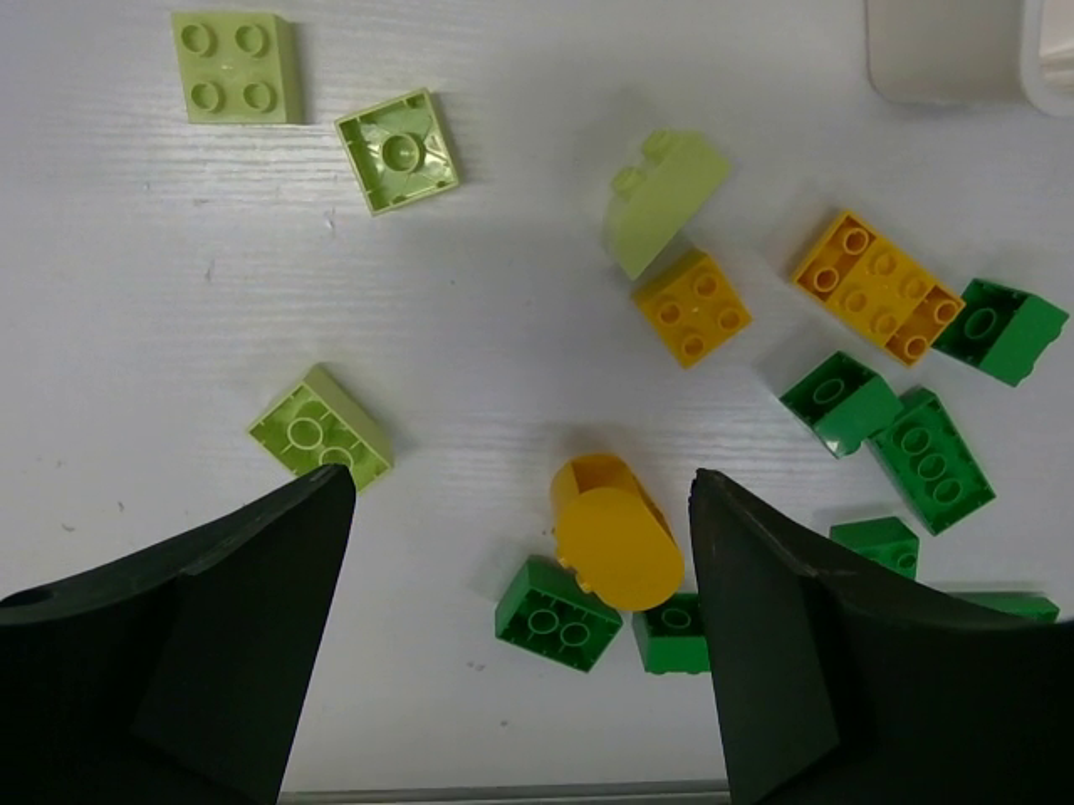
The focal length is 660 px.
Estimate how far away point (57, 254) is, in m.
0.238
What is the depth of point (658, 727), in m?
0.341
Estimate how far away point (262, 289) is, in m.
0.247
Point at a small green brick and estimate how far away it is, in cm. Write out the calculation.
Location: (314, 428)
Edge pixels: (283, 397), (368, 485)
Apparent size = √((368 - 283)² + (485 - 397)²) = 122 px
Actual size ≈ 4.6 cm
Depth = focal length × actual size / apparent size = 660 × 4.6 / 122 = 24.9 cm
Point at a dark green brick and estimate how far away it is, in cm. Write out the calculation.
Location: (1004, 327)
Edge pixels: (982, 369), (1020, 292)
Apparent size = √((1020 - 982)² + (369 - 292)²) = 86 px
Actual size ≈ 3.1 cm
Depth = focal length × actual size / apparent size = 660 × 3.1 / 86 = 23.8 cm
